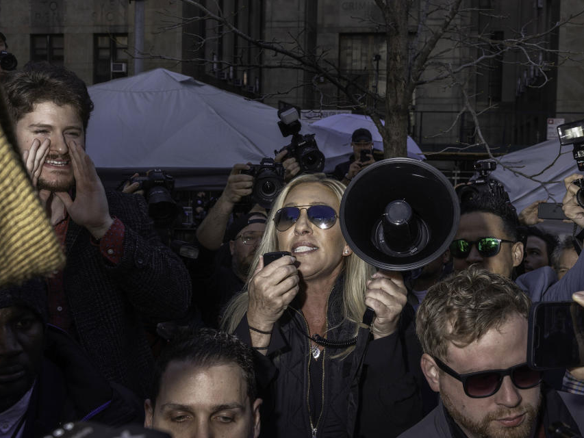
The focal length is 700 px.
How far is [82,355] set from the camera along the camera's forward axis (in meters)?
2.33

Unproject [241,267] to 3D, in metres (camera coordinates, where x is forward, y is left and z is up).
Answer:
(4.44, 0.32, -0.31)

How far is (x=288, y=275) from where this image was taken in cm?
254

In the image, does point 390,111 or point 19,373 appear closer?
point 19,373

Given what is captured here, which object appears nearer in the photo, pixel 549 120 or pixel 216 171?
pixel 216 171

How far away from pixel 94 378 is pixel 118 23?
1880cm

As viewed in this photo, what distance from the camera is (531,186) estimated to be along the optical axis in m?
9.09

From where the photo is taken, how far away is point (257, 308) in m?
2.58

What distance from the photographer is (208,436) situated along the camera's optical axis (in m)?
2.29

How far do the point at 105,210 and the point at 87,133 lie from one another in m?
6.90

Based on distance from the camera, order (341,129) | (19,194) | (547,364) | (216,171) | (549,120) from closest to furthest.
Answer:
(19,194) < (547,364) < (216,171) < (341,129) < (549,120)

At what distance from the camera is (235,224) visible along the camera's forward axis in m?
5.04

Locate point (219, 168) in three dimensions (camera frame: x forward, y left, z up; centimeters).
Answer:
(845, 87, 61)

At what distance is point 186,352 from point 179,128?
6.77 m

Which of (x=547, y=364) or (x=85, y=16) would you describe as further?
(x=85, y=16)

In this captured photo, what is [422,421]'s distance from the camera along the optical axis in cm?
242

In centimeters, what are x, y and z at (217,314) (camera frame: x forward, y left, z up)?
(414, 44, -56)

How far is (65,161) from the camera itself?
2361mm

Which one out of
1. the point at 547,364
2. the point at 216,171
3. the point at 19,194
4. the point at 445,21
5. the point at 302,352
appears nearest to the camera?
the point at 19,194

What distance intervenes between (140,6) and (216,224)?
22.7 ft

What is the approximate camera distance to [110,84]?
9.90m

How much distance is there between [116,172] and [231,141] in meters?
1.47

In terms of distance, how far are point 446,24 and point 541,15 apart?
67.1ft
